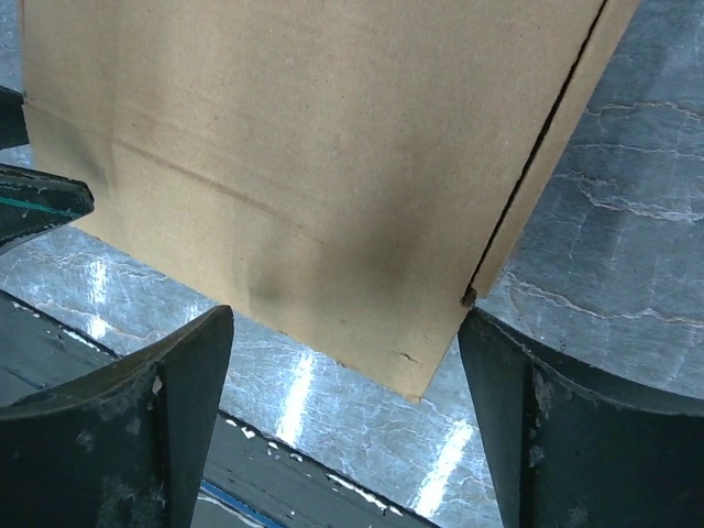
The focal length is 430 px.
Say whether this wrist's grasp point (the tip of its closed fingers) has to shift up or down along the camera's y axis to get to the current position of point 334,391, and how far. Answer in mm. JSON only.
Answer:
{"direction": "down", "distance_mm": 45}

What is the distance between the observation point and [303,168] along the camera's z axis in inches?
5.00

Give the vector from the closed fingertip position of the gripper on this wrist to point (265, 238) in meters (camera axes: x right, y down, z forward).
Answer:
(-0.025, -0.027, -0.008)

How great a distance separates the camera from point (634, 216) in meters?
0.145

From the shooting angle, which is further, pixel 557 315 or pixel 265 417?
pixel 265 417

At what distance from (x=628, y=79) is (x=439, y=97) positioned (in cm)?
7.3

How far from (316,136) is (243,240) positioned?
4.5 centimetres

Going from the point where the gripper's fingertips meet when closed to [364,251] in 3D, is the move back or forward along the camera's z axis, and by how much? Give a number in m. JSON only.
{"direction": "back", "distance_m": 0.020}

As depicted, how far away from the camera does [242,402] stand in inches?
9.51

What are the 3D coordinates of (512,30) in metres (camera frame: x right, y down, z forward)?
(0.037, -0.053, 0.096)

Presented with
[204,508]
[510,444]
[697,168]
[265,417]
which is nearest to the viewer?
[510,444]

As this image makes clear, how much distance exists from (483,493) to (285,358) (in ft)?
0.378

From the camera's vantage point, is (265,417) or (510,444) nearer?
(510,444)

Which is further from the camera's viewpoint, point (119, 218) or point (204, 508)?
point (204, 508)

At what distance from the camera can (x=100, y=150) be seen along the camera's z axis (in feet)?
0.508

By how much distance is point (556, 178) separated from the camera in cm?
15.0

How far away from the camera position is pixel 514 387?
0.101m

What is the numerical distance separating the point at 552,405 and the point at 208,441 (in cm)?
9.4

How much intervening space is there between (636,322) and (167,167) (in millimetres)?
175

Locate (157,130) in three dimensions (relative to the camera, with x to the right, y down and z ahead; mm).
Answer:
(-64, -45, 142)

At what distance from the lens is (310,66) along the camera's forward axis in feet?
0.382

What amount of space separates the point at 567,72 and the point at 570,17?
0.011 m

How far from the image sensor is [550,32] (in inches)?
3.68

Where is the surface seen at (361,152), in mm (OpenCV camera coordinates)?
(3, -31, 119)

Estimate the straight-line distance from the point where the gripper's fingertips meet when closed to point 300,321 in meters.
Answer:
0.015

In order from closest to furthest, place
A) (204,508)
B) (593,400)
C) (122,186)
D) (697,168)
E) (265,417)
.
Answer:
(593,400) < (697,168) < (122,186) < (265,417) < (204,508)

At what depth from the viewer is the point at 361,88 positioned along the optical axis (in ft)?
0.372
